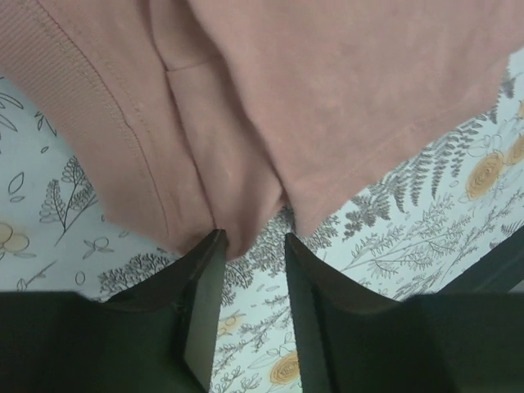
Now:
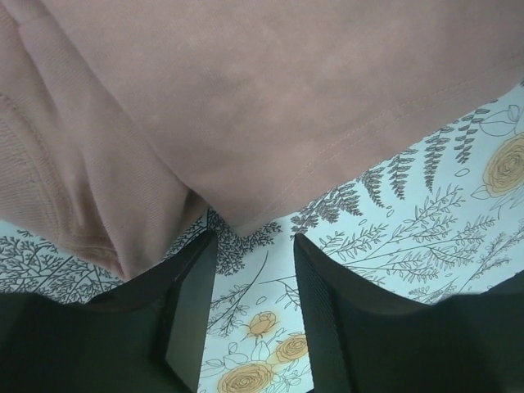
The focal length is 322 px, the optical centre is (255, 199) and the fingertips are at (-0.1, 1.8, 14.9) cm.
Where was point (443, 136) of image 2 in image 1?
[445, 158]
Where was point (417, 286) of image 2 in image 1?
[418, 273]
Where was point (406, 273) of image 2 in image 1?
[412, 263]
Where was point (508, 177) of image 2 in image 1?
[480, 185]
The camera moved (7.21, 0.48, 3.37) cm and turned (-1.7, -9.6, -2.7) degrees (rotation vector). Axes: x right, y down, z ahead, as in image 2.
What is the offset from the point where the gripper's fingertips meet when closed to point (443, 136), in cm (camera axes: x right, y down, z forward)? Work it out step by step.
In image 1: (445, 158)
Lens distortion: small
With the camera's turn undone = (445, 158) rotated by (1.7, 9.6, 2.7) degrees = (530, 154)
Disparity in x = 530 - 443 = 87 px
Pixels from centre = 530 - 255 = 275 px
Depth = (focal length * move right - pixels from centre * move ahead) / disparity = (322 * 7.21 - 275 * 3.37) / 87 = (2321.62 - 926.75) / 87 = 1394.87 / 87 = 16.0 cm
Right of the camera = (x - centre x) * depth / focal length = (443 - 255) * 16.0 / 322 = 9.3 cm
Down from the camera = (y - centre y) * depth / focal length = (136 - 199) * 16.0 / 322 = -3.1 cm
From the fingertips = (right, down, depth) - fingertips = (9.3, -3.1, 16.0) - (-0.1, 1.8, 14.9) = (9.4, -4.9, 1.1) cm
Is that point where the fingertips would close? no
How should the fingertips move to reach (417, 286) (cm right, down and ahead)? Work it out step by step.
In image 1: (418, 273)
Lens distortion: small
With the camera's turn undone = (418, 273) rotated by (1.7, 9.6, 2.7) degrees = (487, 280)
Disparity in x = 487 - 417 = 70 px
Pixels from centre = 487 - 255 = 232 px
Depth = (focal length * move right - pixels from centre * move ahead) / disparity = (322 * 7.21 - 232 * 3.37) / 70 = (2321.62 - 781.84) / 70 = 1539.78 / 70 = 22.0 cm
Right of the camera = (x - centre x) * depth / focal length = (417 - 255) * 22.0 / 322 = 11.1 cm
Down from the camera = (y - centre y) * depth / focal length = (286 - 199) * 22.0 / 322 = 5.9 cm
From the fingertips = (right, down, depth) - fingertips = (11.1, 5.9, 22.0) - (-0.1, 1.8, 14.9) = (11.2, 4.1, 7.1) cm
Is that point where the fingertips would close? no
